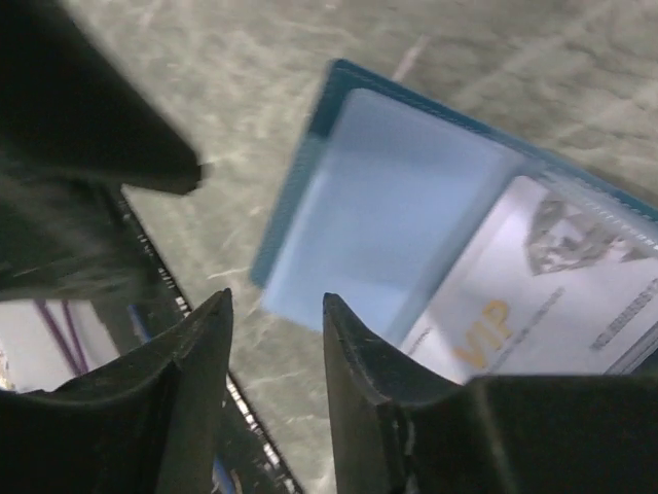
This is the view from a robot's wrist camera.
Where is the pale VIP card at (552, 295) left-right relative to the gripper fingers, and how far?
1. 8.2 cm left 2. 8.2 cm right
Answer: 2
